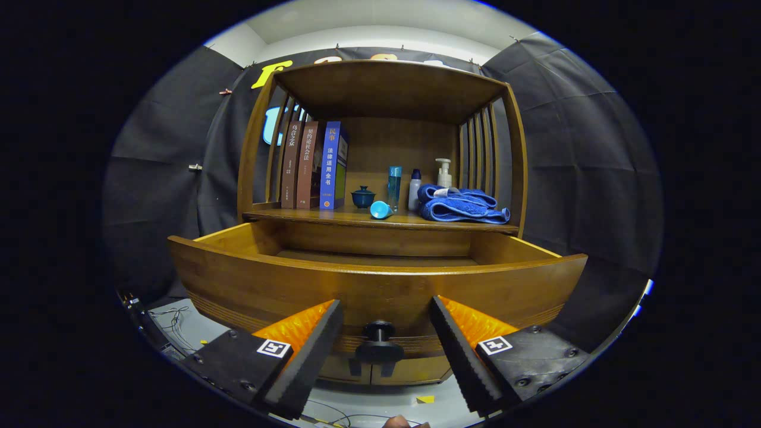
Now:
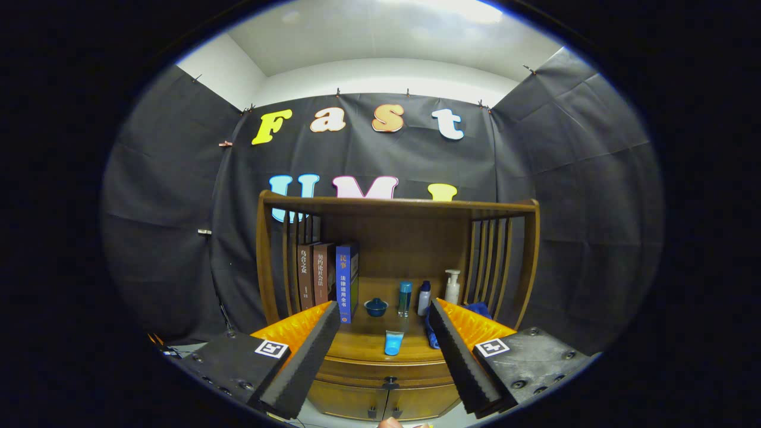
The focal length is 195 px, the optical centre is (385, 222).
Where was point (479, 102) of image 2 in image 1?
[470, 60]
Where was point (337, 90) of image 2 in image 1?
[337, 45]
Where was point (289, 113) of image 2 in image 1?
[289, 62]
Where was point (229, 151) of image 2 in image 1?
[228, 97]
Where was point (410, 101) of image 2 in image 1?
[404, 53]
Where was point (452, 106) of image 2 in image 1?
[444, 59]
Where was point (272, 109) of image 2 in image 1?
[273, 62]
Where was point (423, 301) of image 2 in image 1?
[413, 190]
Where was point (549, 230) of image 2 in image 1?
[538, 158]
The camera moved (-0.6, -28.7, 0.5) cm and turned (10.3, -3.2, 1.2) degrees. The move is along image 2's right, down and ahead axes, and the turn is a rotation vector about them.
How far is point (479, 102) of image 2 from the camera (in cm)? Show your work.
Same point in image 1: (470, 60)
Lens distortion: too large to triangulate
Depth by eye ≈ 104.1 cm
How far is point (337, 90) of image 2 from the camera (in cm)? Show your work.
Same point in image 1: (337, 45)
Lens distortion: too large to triangulate
Depth by eye ≈ 105.9 cm
